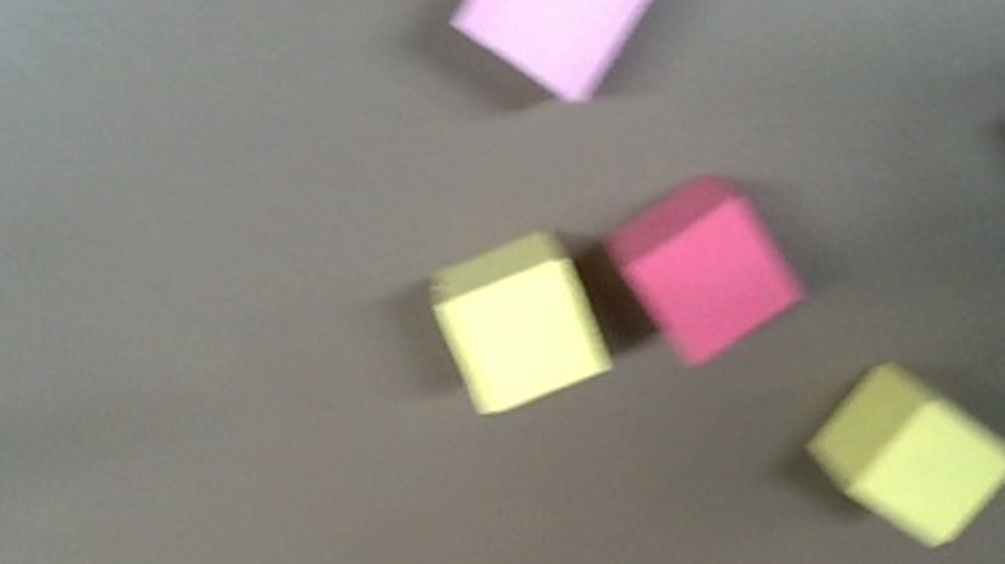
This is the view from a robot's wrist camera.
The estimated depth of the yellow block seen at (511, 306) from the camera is 0.479 m.
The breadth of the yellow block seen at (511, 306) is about 0.066 m.
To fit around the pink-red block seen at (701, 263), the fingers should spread 0.066 m.
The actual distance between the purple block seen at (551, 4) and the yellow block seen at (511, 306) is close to 0.133 m.
